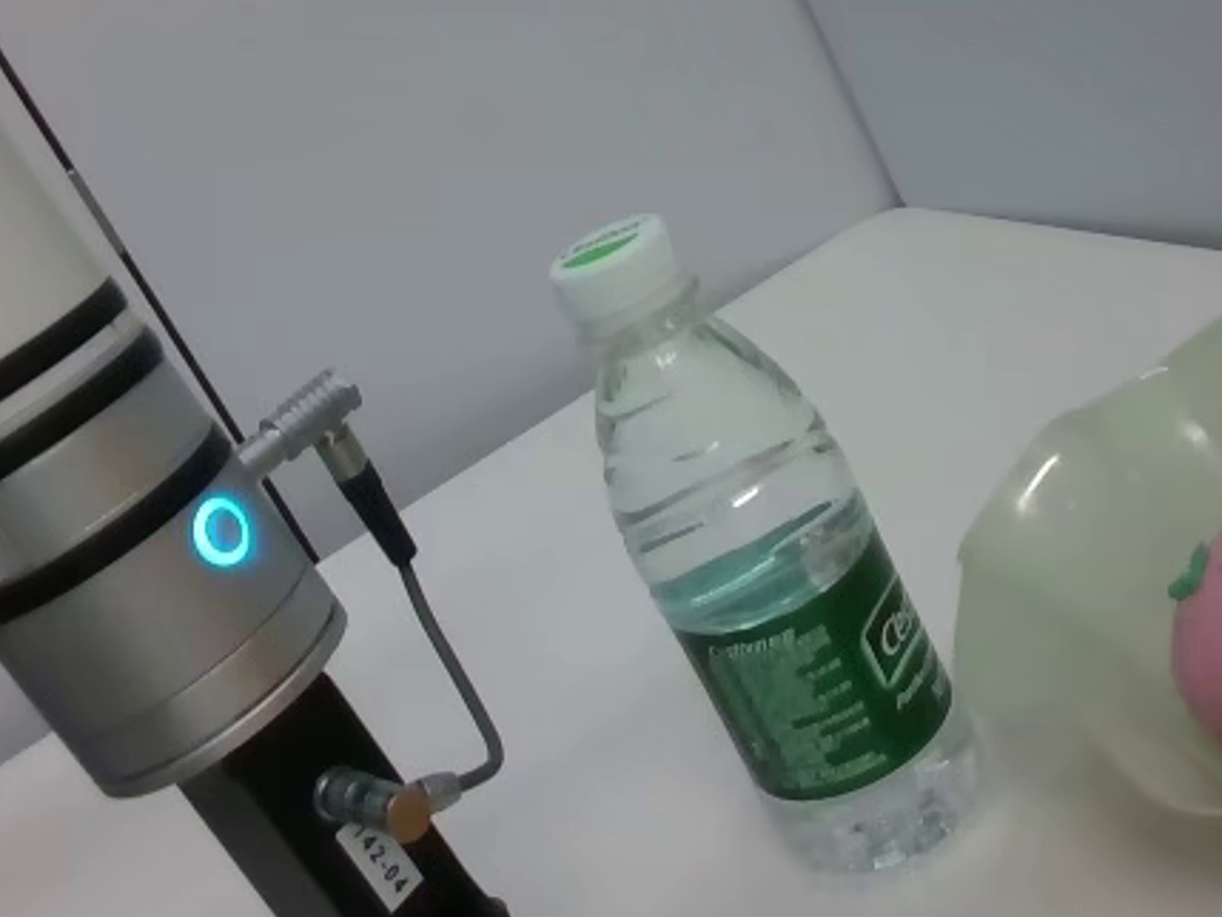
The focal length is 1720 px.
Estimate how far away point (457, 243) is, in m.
0.860
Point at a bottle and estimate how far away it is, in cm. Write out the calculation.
Position in the image: (744, 519)
Opposite edges: (599, 232), (911, 856)
Apparent span = √((911 − 599)² + (856 − 232)²) = 698 px
True span ≈ 18.1 cm
Distance from the camera = focal length × true span / apparent span = 1720 × 18.1 / 698 = 44.6 cm
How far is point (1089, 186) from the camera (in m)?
0.761
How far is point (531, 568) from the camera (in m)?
0.718
